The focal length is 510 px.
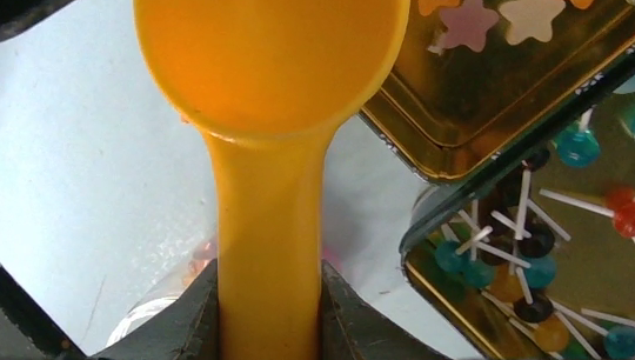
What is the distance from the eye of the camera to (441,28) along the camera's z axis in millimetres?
213

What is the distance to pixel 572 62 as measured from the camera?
205mm

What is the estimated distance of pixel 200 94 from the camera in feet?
0.325

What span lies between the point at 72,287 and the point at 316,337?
284mm

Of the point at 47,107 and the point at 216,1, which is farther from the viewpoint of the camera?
the point at 47,107

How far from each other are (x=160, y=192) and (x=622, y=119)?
224 millimetres

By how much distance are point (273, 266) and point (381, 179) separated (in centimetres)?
15.1

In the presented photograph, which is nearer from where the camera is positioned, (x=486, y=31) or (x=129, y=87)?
(x=486, y=31)

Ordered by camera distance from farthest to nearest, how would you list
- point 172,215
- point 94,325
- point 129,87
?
point 94,325 > point 172,215 > point 129,87

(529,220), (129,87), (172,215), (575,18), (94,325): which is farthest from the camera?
(94,325)

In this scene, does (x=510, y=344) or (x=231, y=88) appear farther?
(x=510, y=344)

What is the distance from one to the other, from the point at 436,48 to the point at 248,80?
5.41 inches

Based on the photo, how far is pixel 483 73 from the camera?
217 mm

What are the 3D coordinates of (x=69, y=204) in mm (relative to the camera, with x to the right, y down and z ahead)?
(-156, 15, 306)

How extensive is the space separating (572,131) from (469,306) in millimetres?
83

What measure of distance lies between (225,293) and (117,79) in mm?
201

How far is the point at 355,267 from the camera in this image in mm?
269

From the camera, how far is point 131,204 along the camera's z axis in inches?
11.54

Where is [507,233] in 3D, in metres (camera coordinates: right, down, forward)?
(0.081, 0.023, 0.224)

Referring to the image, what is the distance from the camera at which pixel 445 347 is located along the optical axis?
0.271m

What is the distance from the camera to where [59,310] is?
1.124ft

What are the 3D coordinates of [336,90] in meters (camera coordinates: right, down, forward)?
(0.003, -0.017, 0.100)

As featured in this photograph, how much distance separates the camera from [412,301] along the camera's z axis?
0.875 feet
